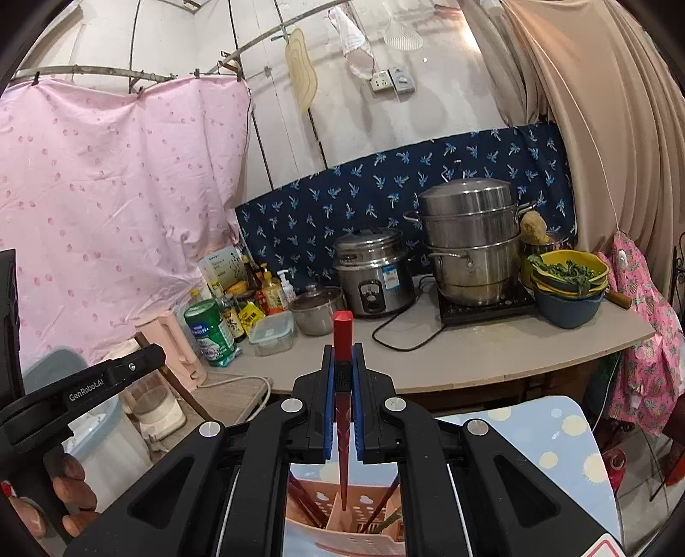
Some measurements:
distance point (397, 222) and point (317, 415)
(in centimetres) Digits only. 97.0
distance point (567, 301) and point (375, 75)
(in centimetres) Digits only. 104.7
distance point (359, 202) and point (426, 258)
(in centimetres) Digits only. 34.1
